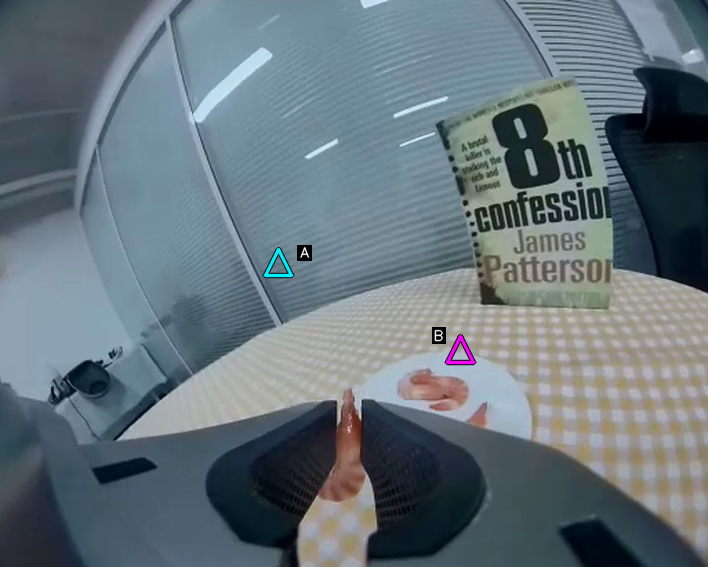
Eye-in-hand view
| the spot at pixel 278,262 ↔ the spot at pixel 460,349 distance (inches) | 25 |
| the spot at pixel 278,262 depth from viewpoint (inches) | 27 |
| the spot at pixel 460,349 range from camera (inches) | 8 |
